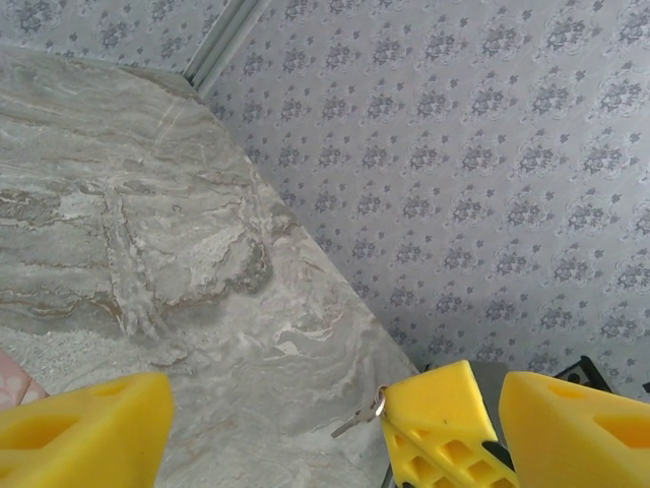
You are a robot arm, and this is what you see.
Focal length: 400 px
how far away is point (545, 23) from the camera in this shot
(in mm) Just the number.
563

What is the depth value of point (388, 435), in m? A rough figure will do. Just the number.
0.16

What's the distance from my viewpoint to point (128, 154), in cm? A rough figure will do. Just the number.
52

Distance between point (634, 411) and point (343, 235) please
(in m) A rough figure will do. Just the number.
0.71

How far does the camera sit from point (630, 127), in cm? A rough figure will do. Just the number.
56

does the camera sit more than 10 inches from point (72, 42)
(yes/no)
Yes.

